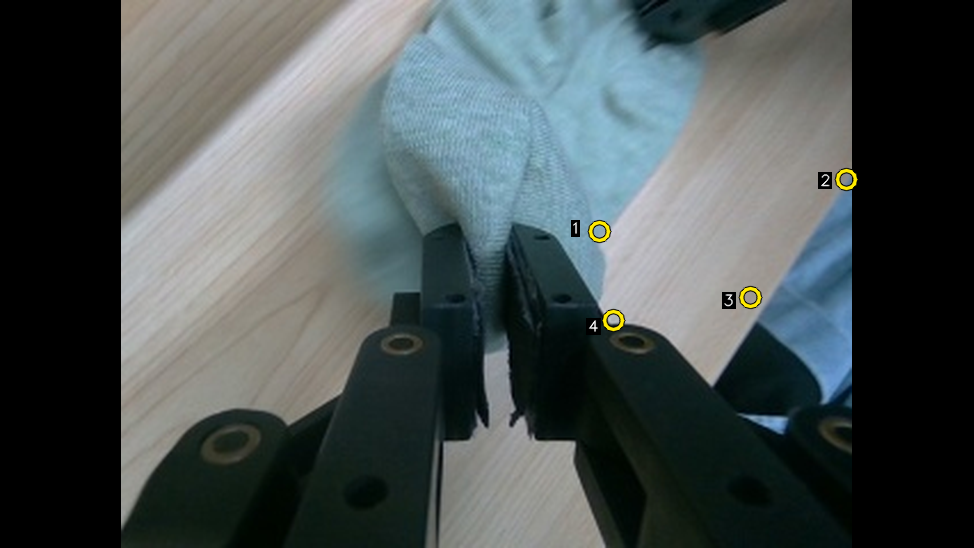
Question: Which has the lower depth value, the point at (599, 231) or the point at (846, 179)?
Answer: The point at (599, 231).

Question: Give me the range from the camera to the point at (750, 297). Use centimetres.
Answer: 19.0 cm.

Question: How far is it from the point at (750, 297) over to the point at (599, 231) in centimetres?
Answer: 6.9 cm.

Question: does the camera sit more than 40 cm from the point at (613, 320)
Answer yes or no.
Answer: No.

